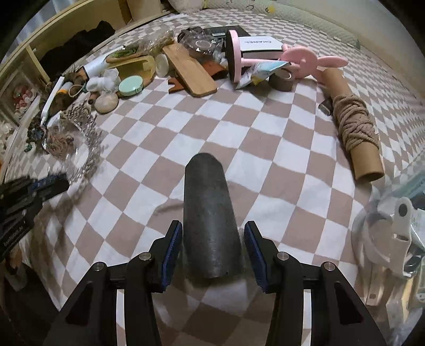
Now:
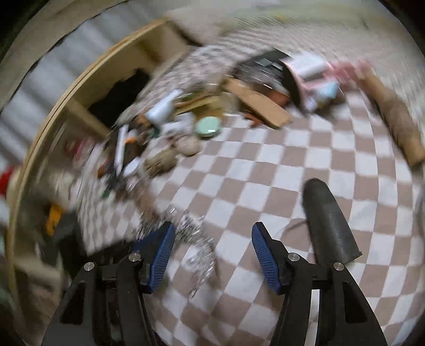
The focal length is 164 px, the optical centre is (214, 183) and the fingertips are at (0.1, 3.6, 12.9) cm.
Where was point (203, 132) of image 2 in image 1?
[122, 91]
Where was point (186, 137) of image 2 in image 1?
[106, 93]
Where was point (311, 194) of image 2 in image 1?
[194, 171]
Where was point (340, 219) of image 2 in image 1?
[224, 216]
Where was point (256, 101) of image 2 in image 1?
[186, 66]
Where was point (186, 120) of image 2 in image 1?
[111, 76]
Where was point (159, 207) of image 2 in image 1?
[62, 164]
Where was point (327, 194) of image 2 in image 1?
[214, 176]
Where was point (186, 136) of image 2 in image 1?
[106, 93]
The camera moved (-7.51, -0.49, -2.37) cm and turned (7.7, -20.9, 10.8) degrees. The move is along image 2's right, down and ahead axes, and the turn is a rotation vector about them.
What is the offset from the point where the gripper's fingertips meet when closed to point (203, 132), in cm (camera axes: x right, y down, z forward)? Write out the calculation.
In image 1: (122, 91)
Lens distortion: too large to triangulate
Depth ≈ 32.7 cm
Right of the camera ≈ -2.1 cm
Down from the camera ≈ -10.3 cm
From the fingertips = (right, down, depth) − fingertips = (-2.1, -10.3, 32.7) − (0.1, 3.6, 12.9) = (-2.2, -13.9, 19.8) cm
Would the fingertips close on that exact spot? no
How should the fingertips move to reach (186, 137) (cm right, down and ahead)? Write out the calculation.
In image 1: (106, 93)
Lens distortion: too large to triangulate
Depth ≈ 33.9 cm
Right of the camera ≈ -5.8 cm
Down from the camera ≈ -9.8 cm
From the fingertips = (right, down, depth) − fingertips = (-5.8, -9.8, 33.9) − (0.1, 3.6, 12.9) = (-5.9, -13.4, 21.0) cm
Would the fingertips close on that exact spot? no
